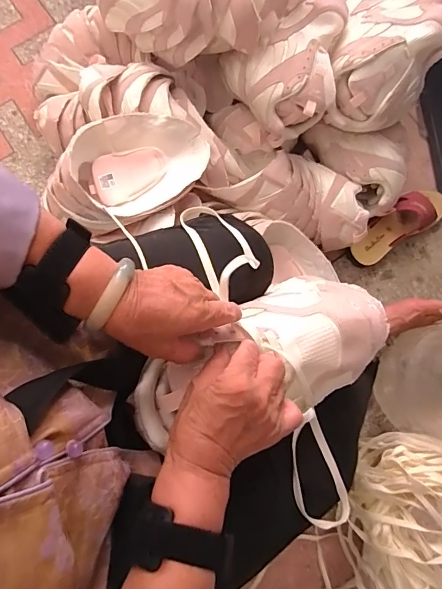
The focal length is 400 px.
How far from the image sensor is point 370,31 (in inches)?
24.88

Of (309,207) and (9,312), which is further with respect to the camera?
(309,207)

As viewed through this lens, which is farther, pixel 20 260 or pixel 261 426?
pixel 261 426

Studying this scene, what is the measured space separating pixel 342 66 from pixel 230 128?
225 millimetres

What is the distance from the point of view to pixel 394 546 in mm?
597

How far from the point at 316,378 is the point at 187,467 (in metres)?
0.16

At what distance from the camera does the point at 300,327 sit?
1.295ft

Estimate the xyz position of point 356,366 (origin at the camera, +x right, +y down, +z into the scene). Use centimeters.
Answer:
(12.9, 6.7, 39.6)

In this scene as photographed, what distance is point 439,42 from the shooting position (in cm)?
63.0

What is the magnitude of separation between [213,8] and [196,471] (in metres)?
0.62

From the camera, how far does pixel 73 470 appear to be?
0.28 metres

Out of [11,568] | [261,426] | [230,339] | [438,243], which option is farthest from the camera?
[438,243]

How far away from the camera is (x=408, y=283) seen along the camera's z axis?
2.713 feet

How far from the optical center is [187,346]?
0.34m

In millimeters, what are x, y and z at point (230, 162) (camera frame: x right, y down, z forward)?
(15, -236, 694)

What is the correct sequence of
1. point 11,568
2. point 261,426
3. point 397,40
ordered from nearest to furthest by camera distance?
point 11,568, point 261,426, point 397,40

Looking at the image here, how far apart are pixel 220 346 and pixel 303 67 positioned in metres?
0.49

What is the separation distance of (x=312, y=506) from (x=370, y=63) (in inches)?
24.59

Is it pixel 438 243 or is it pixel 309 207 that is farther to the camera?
pixel 438 243

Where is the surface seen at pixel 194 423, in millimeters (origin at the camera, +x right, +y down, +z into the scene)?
(-21, 95, 305)

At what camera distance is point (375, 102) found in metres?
0.64

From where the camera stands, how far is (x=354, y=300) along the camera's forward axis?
408mm

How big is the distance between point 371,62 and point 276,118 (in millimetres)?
164
